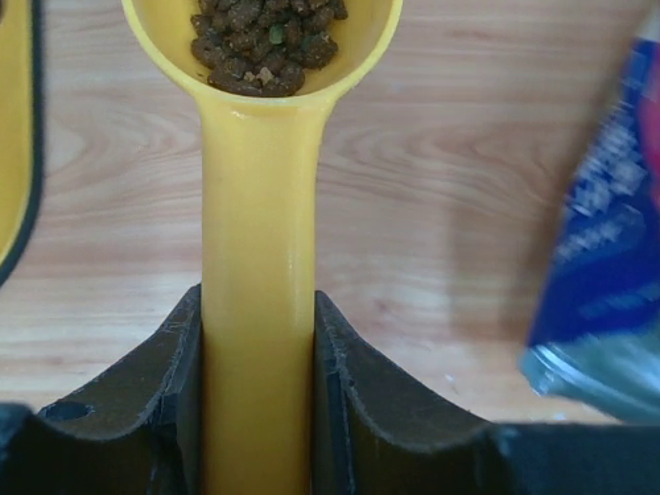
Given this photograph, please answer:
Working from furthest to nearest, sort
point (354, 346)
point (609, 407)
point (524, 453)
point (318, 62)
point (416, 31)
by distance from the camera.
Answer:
point (416, 31), point (609, 407), point (318, 62), point (354, 346), point (524, 453)

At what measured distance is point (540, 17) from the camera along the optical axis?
36.0 cm

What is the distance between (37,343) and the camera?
31.1cm

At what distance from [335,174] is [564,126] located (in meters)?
0.143

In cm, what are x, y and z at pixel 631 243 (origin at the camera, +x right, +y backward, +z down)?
(13.1, -26.6, -0.2)

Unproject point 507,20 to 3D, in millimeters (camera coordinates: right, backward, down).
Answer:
(107, -357, -138)

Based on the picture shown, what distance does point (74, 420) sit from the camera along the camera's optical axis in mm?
67

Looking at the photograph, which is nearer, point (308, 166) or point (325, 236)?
point (308, 166)

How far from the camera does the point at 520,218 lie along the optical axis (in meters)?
0.356

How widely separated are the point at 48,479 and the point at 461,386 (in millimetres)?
332

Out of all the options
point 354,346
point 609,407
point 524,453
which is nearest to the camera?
point 524,453

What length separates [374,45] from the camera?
0.378 feet

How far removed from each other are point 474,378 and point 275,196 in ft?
0.889

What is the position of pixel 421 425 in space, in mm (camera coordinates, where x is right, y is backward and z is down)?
(11, -75, 23)

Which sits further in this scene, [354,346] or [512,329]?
[512,329]

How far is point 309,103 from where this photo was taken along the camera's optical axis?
11.0cm

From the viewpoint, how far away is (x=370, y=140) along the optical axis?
1.125ft

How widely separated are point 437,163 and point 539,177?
0.063m

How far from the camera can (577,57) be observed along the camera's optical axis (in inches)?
14.31

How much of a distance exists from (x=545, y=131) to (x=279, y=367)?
0.298 meters

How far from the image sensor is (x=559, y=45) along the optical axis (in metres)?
0.362

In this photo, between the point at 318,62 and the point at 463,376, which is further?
the point at 463,376

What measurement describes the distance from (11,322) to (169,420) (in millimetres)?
287
